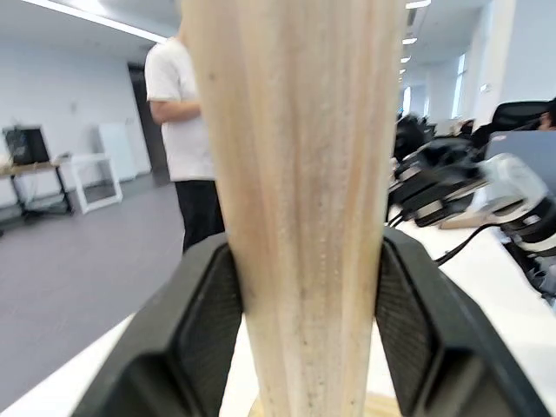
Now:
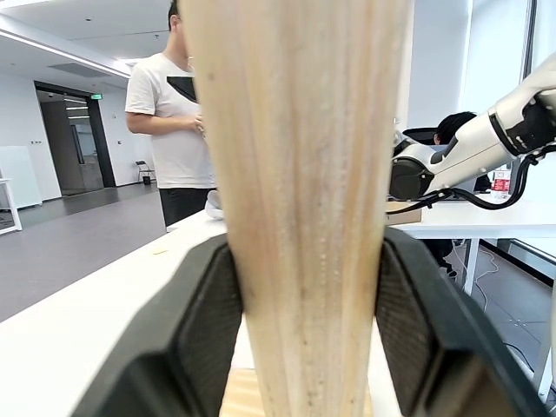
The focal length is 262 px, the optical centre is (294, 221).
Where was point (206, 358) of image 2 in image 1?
on the gripper
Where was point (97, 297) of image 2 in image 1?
hidden
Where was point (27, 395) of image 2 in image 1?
hidden
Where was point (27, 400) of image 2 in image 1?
hidden
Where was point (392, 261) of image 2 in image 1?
on the gripper
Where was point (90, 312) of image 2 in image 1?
hidden
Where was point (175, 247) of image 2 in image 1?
hidden
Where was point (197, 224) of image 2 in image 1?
hidden
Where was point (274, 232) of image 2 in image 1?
moved
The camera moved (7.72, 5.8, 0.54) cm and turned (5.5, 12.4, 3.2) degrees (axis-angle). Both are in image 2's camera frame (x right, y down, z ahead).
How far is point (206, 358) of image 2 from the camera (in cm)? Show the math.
In image 1: it moves with the camera, so can't triangulate
Depth: about 6.0 cm
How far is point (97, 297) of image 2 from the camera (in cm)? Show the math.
In image 1: hidden, so can't triangulate
Depth: about 47.7 cm
